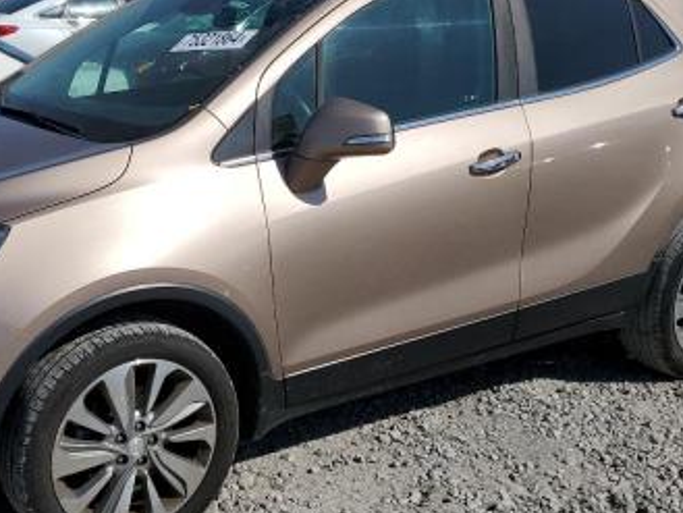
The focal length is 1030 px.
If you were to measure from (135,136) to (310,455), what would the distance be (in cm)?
140

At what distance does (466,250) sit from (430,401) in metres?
0.89

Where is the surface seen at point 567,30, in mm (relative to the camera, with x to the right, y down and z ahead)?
(845, -854, 4029)

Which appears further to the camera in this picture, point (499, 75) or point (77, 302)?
point (499, 75)

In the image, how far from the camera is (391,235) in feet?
11.1

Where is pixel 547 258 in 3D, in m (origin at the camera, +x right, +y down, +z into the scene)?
(0.74, 0.01, 3.90)

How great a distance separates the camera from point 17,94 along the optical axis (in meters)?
3.82

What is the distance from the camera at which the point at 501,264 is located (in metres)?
3.76

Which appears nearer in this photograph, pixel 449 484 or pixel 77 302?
pixel 77 302

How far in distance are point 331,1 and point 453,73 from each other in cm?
54

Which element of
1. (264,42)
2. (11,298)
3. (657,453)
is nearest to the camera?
(11,298)

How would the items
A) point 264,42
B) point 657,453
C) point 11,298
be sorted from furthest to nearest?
1. point 657,453
2. point 264,42
3. point 11,298

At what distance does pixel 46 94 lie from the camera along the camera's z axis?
12.2 ft

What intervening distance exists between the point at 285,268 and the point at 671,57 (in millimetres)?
2056

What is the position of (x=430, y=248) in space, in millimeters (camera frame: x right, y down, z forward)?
(295, -28, 3521)

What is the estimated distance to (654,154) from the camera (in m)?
4.15

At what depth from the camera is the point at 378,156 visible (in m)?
3.37

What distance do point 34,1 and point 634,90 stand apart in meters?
12.9

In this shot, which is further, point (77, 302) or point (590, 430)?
point (590, 430)

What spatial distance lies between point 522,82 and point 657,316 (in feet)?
3.86

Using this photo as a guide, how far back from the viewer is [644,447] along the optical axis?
3.98 metres

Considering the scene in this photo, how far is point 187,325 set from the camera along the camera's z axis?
10.1ft

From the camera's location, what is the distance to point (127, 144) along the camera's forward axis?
303 centimetres
